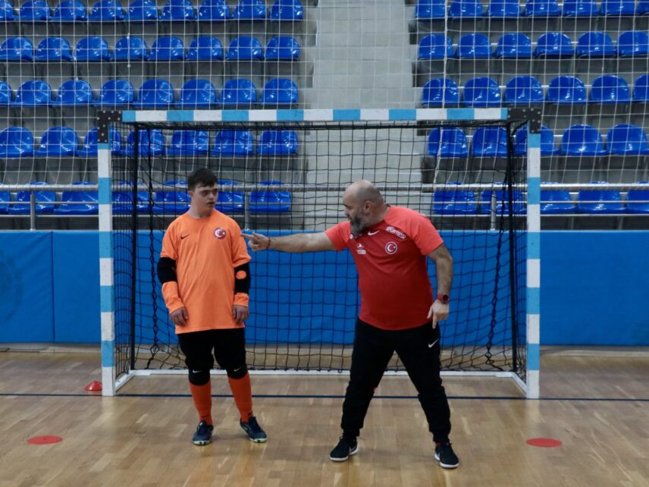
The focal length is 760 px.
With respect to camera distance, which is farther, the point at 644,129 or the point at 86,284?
the point at 644,129

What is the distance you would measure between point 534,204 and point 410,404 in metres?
2.05

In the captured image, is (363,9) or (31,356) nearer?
(31,356)

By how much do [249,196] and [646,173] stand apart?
20.2 ft

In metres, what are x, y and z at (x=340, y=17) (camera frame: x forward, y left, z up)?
(11.40, -0.24, 3.38)

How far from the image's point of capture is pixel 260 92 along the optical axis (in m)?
11.5

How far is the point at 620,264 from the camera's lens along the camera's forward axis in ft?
27.8

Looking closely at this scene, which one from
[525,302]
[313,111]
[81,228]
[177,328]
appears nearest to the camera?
[177,328]

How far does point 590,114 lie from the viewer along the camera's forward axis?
11.5m

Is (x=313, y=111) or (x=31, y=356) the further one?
(x=31, y=356)

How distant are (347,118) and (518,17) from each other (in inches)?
258

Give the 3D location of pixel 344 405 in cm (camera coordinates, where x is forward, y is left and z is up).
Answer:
(513, -13, -109)

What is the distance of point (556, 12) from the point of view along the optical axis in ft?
39.2

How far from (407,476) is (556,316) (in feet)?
13.9

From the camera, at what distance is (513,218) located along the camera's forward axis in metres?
7.70

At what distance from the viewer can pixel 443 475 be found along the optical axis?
16.0 ft

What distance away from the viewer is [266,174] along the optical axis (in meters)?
10.5

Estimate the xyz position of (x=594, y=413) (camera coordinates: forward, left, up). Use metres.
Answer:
(6.28, -2.22, -1.40)

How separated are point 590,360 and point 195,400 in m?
4.78

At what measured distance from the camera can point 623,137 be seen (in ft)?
36.5

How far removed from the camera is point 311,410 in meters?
6.43

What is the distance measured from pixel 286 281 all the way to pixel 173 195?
2373 mm

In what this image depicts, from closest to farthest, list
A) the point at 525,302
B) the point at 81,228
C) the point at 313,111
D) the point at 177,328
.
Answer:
the point at 177,328 < the point at 313,111 < the point at 525,302 < the point at 81,228
